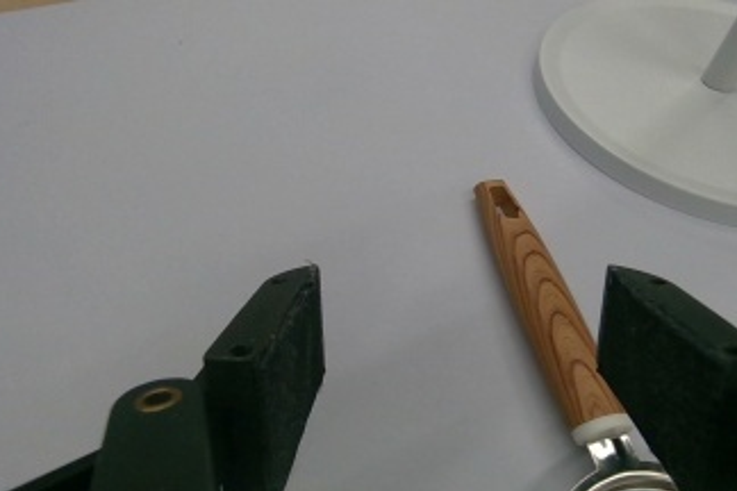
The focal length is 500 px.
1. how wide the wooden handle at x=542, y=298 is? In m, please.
0.02 meters
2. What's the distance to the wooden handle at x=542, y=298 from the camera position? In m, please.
0.18 meters
